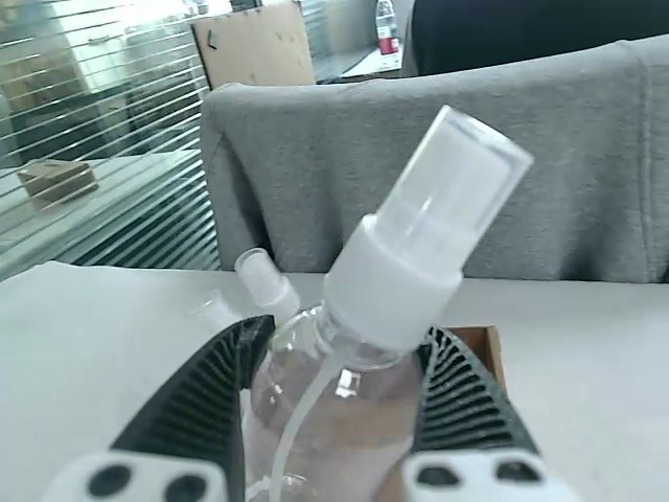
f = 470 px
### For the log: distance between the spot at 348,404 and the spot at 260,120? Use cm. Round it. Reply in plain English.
40 centimetres or so.

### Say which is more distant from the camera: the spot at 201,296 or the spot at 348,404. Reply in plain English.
I think the spot at 201,296.

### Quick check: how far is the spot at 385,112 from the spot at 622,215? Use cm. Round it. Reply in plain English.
Estimated: 21 centimetres.

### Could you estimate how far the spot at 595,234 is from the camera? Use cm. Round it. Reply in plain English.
40 centimetres from the camera.

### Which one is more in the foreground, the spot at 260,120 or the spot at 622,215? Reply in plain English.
The spot at 622,215 is in front.

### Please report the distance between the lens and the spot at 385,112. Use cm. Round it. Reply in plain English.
It's about 40 centimetres away.

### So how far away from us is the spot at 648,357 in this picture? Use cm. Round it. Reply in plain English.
Somewhere near 35 centimetres.

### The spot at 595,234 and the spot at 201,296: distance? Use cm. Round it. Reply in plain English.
Around 41 centimetres.

